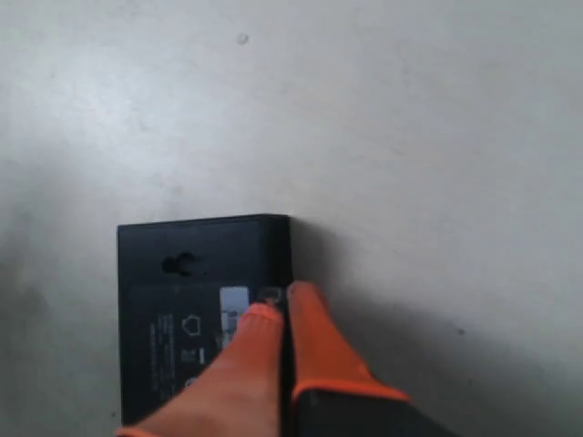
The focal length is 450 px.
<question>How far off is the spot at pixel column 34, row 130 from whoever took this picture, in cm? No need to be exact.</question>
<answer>19 cm</answer>
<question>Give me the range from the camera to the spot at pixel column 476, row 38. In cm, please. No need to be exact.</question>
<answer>14 cm</answer>
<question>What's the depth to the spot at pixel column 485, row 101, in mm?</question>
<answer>136 mm</answer>
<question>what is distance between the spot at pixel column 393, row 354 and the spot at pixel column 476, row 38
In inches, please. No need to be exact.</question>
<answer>4 in</answer>
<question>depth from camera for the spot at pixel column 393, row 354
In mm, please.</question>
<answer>139 mm</answer>
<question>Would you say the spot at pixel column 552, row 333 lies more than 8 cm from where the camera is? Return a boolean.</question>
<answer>true</answer>
